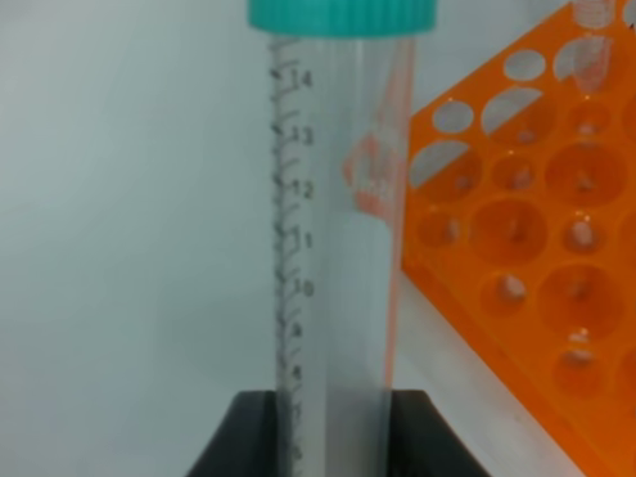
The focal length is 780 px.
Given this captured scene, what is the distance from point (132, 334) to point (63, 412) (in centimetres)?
4.7

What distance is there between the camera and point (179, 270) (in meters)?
0.383

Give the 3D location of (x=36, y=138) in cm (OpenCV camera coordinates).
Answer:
(-16.0, -5.7, 44.8)

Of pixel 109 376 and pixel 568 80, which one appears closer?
pixel 568 80

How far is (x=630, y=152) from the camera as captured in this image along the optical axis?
0.949 feet

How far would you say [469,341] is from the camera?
0.333 meters

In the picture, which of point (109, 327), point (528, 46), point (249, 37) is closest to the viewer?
point (528, 46)

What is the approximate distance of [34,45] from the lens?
0.482 metres

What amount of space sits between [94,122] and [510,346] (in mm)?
279

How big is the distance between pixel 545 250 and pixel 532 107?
7.7 cm

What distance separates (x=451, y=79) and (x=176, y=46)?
0.528 feet

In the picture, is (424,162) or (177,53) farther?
(177,53)

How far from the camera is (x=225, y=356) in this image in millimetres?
356

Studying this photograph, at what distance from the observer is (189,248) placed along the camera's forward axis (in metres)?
0.387

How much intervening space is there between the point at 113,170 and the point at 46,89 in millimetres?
82

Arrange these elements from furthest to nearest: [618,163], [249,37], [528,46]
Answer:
[249,37] > [528,46] > [618,163]

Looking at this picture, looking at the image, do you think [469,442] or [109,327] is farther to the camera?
[109,327]

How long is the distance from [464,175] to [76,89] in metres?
0.251

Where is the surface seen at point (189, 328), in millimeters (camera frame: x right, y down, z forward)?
(-61, 42, 367)

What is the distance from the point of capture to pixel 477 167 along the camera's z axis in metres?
0.310

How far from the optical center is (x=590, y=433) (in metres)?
0.252

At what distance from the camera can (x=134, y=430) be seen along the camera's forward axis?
0.351 meters

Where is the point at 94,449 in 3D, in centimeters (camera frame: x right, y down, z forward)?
(-10.1, 9.5, 35.2)
